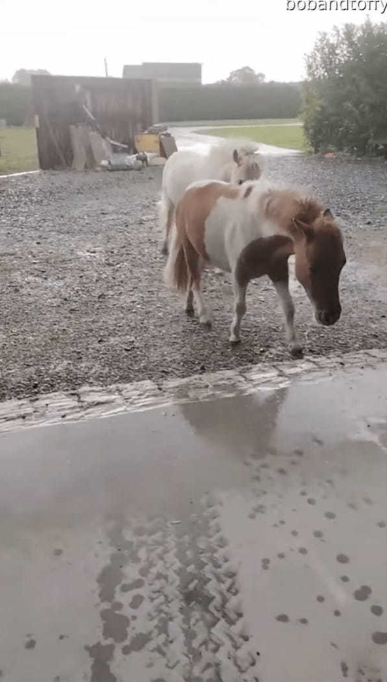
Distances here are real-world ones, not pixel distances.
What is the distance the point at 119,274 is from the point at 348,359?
232 centimetres

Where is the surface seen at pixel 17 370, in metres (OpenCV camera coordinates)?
(-0.97, 0.16, 3.14)

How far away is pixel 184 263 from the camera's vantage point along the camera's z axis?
3.85 m

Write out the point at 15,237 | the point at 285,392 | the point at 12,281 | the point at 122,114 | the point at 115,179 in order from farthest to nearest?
the point at 122,114, the point at 115,179, the point at 15,237, the point at 12,281, the point at 285,392

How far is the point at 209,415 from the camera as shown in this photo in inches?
106

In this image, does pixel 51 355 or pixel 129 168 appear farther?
pixel 129 168

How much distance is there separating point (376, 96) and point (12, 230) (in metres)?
9.67

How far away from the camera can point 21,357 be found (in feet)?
10.8

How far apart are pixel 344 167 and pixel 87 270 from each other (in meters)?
8.56

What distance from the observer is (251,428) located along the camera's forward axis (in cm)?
259

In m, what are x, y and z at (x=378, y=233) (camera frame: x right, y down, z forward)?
(2.09, -1.21, 6.37)

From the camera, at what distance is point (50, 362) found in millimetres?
3236

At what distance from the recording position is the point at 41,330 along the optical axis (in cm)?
370

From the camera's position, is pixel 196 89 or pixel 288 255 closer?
pixel 288 255

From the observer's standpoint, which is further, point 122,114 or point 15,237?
point 122,114

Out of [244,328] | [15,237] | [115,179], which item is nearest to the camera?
[244,328]

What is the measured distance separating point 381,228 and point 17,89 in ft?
58.4

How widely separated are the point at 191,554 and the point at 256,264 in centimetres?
174

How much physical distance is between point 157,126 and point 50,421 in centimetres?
1101

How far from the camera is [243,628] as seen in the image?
1617 millimetres

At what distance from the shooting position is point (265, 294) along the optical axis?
443cm

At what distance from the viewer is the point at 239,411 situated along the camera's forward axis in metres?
2.72

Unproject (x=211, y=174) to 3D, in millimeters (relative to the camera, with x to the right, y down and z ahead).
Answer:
(151, -1373, 4682)
